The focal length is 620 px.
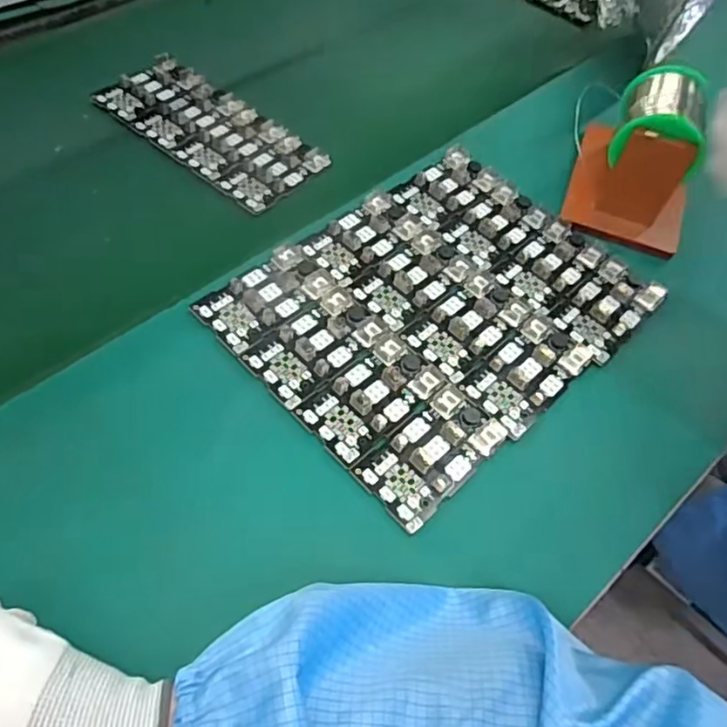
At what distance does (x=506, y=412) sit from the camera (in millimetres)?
433

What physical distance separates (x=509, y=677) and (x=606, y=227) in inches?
14.91

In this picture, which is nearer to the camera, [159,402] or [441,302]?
[159,402]

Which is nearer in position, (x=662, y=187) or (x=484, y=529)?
(x=484, y=529)

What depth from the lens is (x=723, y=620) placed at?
854 millimetres

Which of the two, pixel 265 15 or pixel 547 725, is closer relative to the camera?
pixel 547 725

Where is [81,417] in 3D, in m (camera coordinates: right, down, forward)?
(-0.186, 0.035, 0.412)

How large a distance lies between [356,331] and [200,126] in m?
0.282

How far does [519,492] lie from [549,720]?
0.498ft

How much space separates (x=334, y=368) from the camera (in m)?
0.442

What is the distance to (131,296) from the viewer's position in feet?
1.577

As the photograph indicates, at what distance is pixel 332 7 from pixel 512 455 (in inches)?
23.20

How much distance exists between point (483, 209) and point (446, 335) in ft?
0.450

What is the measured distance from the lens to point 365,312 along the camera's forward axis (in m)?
0.468

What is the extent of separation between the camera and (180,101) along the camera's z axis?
1.991 feet

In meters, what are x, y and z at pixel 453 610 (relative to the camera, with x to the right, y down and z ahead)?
(0.051, 0.141, 0.355)

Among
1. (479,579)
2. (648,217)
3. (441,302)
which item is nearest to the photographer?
(479,579)

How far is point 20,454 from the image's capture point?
0.395 metres

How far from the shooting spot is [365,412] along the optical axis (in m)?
0.425

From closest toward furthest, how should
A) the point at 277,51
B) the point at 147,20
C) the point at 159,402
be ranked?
1. the point at 159,402
2. the point at 147,20
3. the point at 277,51

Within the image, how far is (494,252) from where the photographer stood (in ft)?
1.667

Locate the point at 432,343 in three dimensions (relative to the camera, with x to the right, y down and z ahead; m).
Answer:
(0.051, -0.015, 0.458)

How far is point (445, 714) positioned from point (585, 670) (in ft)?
0.259
